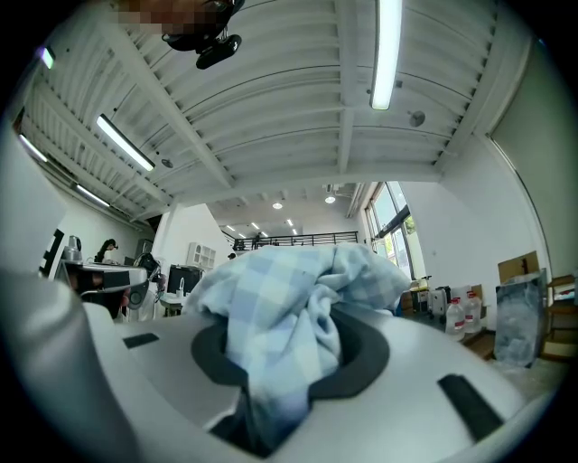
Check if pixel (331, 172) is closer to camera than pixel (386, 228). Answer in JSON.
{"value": true}
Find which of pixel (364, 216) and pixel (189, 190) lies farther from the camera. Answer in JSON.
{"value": "pixel (364, 216)"}
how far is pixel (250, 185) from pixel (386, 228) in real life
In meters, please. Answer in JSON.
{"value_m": 4.90}
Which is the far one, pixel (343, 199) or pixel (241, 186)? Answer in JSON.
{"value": "pixel (343, 199)"}
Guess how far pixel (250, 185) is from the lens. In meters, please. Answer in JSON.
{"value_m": 2.26}
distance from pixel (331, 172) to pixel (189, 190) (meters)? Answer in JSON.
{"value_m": 2.96}
